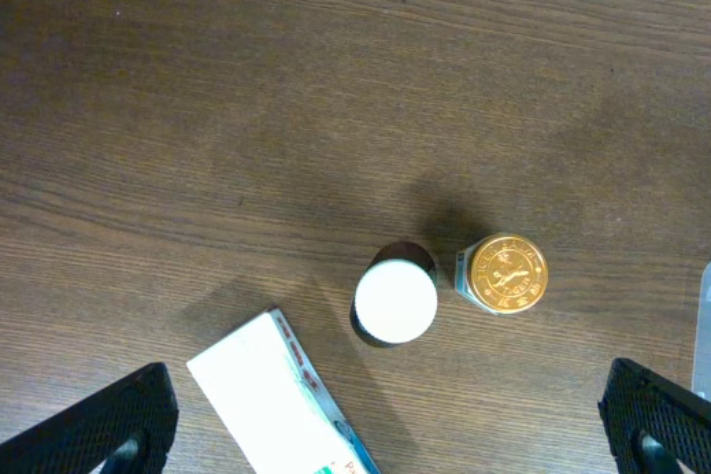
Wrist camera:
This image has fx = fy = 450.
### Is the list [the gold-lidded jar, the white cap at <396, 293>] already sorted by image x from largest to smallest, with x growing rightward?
Yes

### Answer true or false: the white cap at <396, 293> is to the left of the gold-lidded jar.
True

